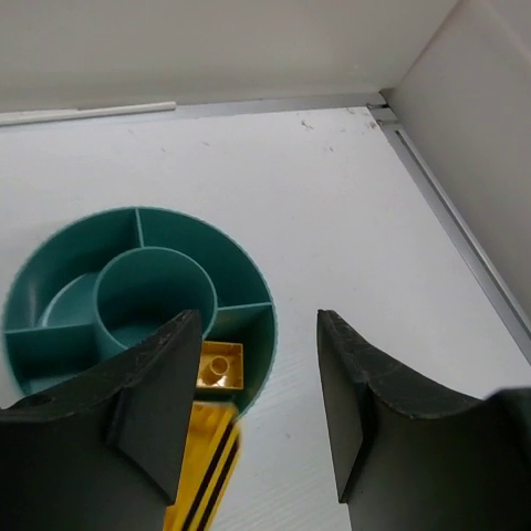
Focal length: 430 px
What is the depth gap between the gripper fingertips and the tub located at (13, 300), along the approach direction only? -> ~0.048 m
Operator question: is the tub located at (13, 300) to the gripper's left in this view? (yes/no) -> Yes
